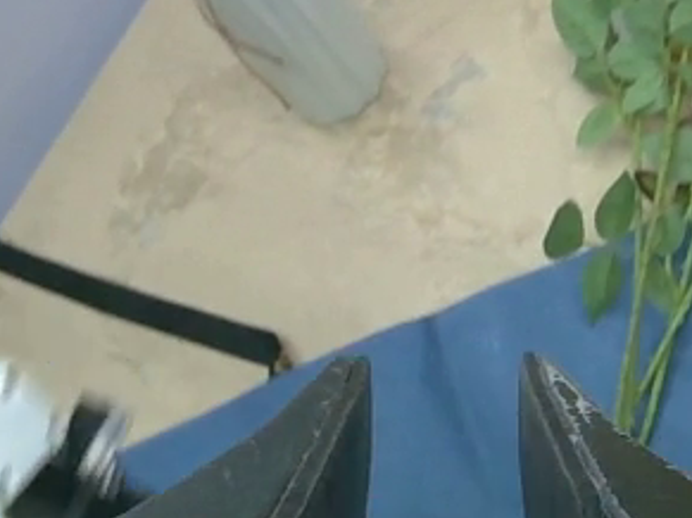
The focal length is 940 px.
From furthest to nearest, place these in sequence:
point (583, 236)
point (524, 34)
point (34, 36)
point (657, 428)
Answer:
1. point (34, 36)
2. point (524, 34)
3. point (583, 236)
4. point (657, 428)

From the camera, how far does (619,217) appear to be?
538mm

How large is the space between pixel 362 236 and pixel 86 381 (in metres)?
0.23

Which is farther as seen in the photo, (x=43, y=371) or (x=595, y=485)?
(x=43, y=371)

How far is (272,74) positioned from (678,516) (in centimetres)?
60.2

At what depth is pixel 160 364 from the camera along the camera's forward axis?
0.69 meters

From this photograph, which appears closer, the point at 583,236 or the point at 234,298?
the point at 583,236

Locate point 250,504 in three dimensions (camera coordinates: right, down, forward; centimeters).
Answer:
(-0.9, 2.3, 8.7)

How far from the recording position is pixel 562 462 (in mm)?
95

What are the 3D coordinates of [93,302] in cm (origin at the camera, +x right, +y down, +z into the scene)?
(-19.2, 3.4, 74.3)

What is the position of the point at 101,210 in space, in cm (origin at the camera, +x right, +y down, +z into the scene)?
(-19.7, -4.0, 78.5)

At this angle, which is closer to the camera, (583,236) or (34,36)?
(583,236)

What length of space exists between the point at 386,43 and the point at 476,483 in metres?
0.35

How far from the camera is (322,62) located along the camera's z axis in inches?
25.74

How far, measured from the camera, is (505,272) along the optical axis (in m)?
0.59

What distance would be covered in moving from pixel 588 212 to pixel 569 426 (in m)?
0.50

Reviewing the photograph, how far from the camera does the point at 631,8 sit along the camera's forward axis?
1.866 feet

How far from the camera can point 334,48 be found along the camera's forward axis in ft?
2.15

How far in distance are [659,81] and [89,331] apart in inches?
17.88

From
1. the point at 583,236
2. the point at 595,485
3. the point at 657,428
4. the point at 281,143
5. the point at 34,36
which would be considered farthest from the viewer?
the point at 34,36

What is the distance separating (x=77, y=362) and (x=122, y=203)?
13.5 cm

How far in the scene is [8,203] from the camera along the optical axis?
852mm

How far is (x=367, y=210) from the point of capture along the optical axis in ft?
2.18
